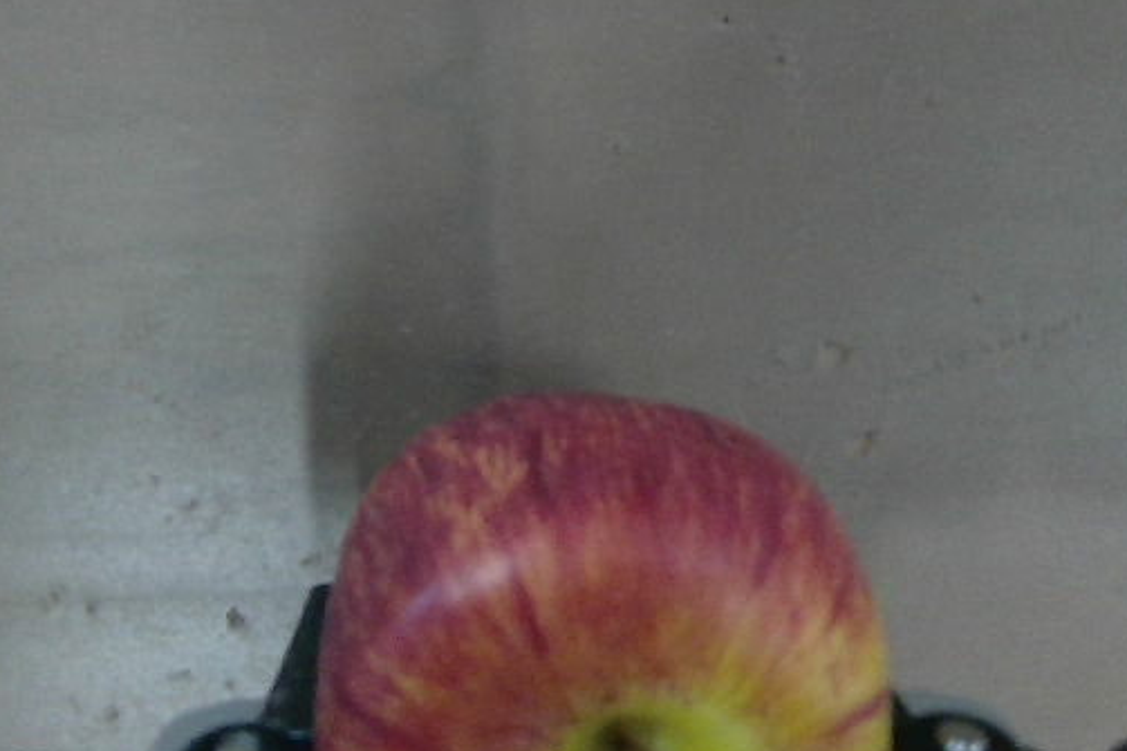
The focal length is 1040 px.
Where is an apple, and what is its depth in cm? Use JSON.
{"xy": [599, 597], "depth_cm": 10.6}
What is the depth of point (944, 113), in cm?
15.0
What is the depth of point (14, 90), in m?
0.152
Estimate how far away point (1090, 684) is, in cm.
15.9
